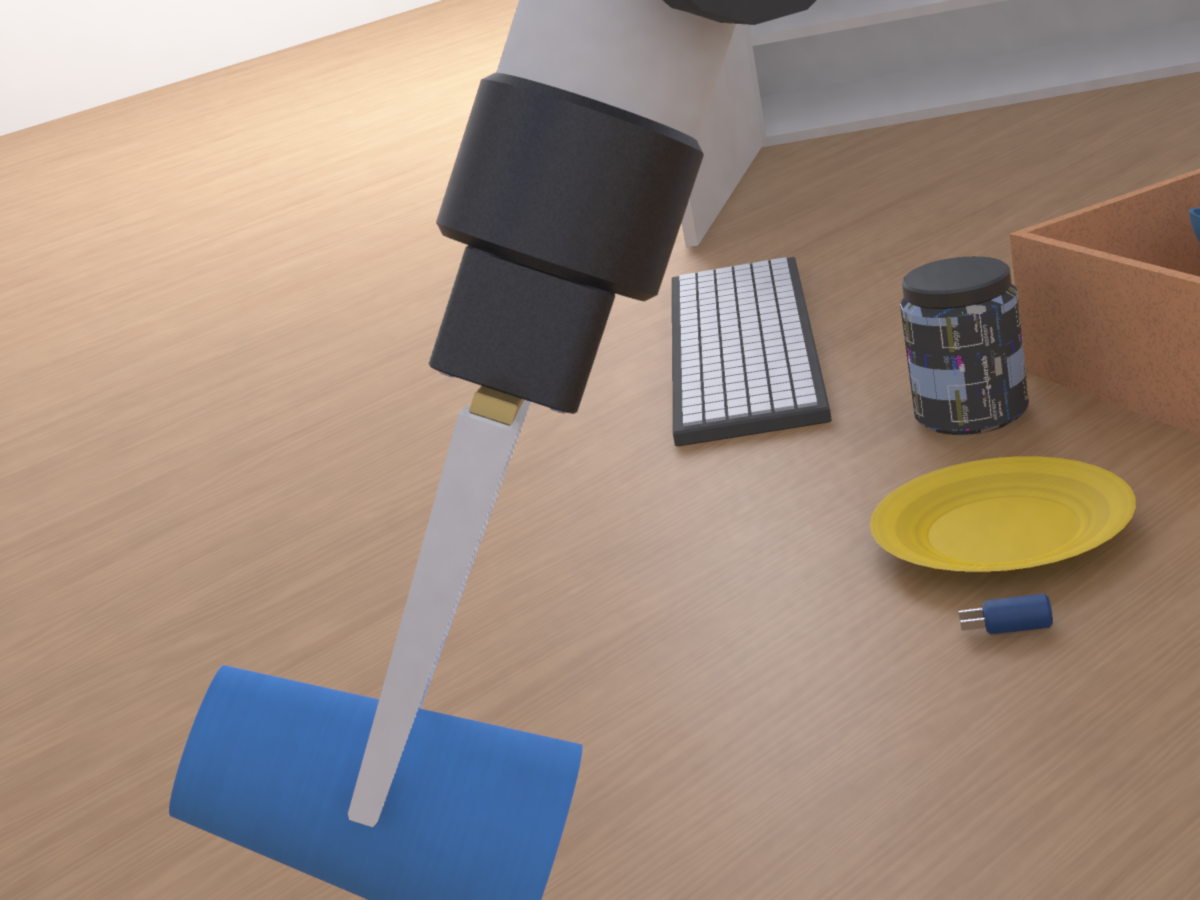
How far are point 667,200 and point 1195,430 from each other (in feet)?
3.03

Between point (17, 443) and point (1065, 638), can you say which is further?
point (17, 443)

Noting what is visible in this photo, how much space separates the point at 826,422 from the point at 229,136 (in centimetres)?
198.5

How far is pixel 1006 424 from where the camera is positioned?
141.3 cm

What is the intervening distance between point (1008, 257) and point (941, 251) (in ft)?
0.26

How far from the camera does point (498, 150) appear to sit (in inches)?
19.99

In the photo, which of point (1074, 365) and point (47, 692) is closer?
point (47, 692)

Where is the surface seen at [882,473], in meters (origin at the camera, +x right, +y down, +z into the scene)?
(0.214, 0.018, 1.378)

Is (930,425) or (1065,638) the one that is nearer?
(1065,638)

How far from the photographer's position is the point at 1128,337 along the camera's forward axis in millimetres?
1374

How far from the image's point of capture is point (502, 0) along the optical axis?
4.16 meters

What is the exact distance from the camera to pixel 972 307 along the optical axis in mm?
1373

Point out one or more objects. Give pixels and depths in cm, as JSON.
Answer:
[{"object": "plug", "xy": [1009, 615], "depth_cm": 111.5}, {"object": "plate", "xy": [1002, 513], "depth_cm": 126.9}]

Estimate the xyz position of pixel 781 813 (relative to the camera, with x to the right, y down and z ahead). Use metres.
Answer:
(0.099, 0.198, 0.992)

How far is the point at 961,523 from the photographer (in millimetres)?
1267

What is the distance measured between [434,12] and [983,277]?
3017 mm

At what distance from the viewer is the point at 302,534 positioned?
1.48 meters

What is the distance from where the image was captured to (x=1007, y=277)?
1385 millimetres
